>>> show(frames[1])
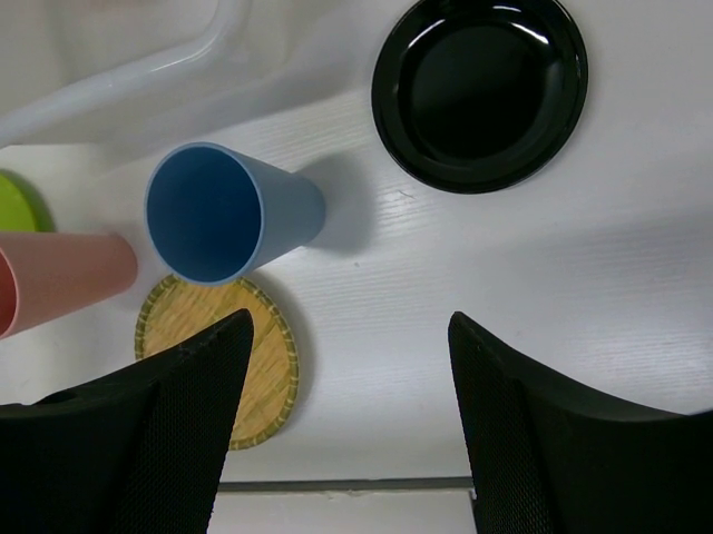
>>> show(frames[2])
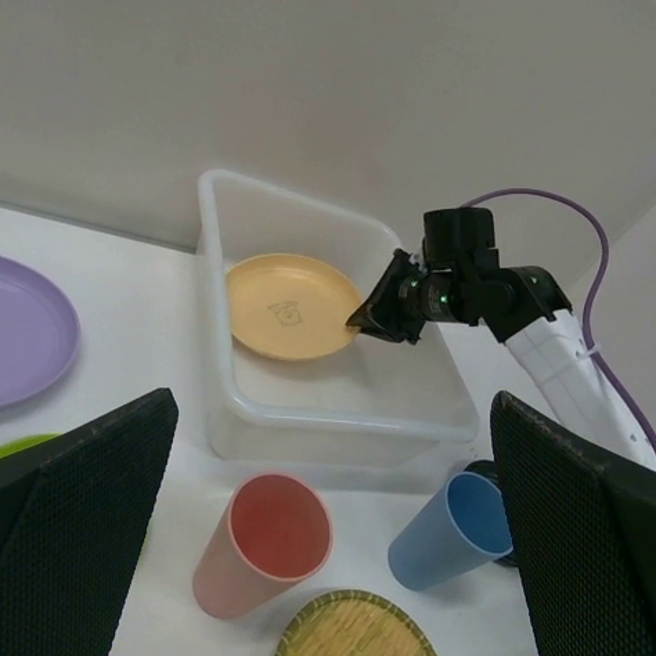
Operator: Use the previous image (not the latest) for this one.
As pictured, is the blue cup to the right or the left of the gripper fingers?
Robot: Left
